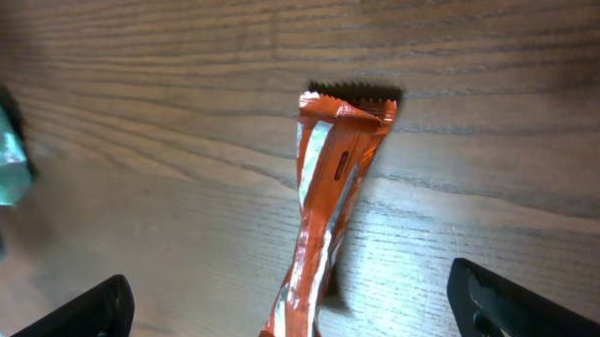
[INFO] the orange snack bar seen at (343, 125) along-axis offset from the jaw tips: 0.083 m
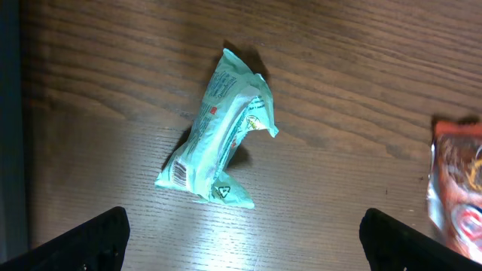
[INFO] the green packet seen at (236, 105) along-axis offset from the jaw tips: 0.089 m
